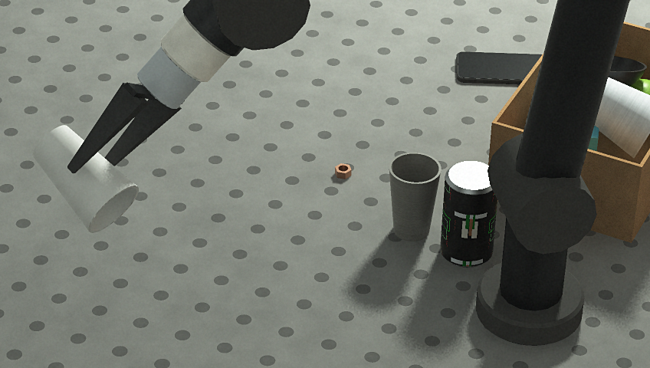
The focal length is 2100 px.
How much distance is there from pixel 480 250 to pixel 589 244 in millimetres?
153

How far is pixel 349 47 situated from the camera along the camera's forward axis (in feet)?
9.839

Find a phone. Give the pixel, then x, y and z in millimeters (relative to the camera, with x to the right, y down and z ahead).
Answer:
[494, 67], at (238, -164, 2952)

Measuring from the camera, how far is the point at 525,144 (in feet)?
7.823

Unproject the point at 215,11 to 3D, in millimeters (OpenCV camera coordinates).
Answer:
(-114, -179, 2179)

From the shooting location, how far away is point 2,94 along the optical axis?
9.477ft

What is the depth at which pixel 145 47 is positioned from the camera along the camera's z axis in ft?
9.799

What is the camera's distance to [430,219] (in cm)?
264.5

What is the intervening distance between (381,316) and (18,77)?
2.284 feet

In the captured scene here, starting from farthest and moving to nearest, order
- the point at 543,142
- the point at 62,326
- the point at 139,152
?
1. the point at 139,152
2. the point at 62,326
3. the point at 543,142

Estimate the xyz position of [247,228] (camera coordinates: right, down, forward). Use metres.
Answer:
(-0.098, 0.056, 2.668)

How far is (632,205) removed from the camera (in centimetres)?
262.6

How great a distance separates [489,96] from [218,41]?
796mm

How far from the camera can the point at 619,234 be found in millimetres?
2661

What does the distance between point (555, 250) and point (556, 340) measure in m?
0.133

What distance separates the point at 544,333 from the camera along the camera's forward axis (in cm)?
248.7

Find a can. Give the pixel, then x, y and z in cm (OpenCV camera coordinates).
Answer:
(467, 215), at (17.4, 3.9, 256.0)

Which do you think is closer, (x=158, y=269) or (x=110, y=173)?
(x=110, y=173)

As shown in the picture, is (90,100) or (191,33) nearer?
(191,33)
